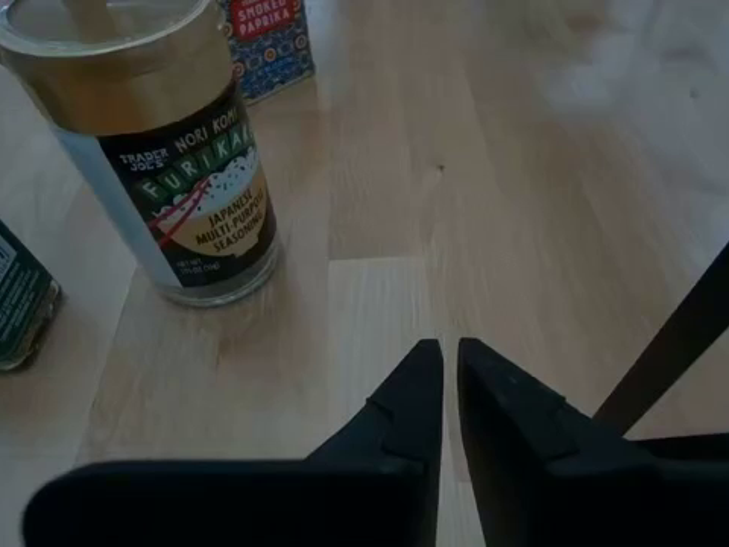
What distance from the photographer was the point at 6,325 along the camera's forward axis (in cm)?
19.1

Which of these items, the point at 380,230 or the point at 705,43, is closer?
the point at 380,230

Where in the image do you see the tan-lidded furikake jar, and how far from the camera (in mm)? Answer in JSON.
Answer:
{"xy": [157, 145], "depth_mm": 158}

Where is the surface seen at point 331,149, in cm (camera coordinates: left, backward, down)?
(1.8, -27.8, -6.9)

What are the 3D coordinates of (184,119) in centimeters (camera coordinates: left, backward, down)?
(5.5, -15.6, -4.7)

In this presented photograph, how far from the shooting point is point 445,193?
0.255 m

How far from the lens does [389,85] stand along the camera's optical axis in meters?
0.314

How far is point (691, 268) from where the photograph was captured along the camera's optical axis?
220 millimetres

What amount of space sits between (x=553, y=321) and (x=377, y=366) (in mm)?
78

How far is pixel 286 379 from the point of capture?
19.5 centimetres

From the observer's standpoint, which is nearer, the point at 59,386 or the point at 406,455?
the point at 406,455

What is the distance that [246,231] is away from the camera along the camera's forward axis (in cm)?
20.1

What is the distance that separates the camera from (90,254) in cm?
23.8

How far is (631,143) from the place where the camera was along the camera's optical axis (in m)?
0.276

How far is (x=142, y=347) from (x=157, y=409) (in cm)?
2.9

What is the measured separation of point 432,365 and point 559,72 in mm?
302

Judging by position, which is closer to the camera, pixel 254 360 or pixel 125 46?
pixel 125 46

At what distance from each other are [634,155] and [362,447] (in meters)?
0.274
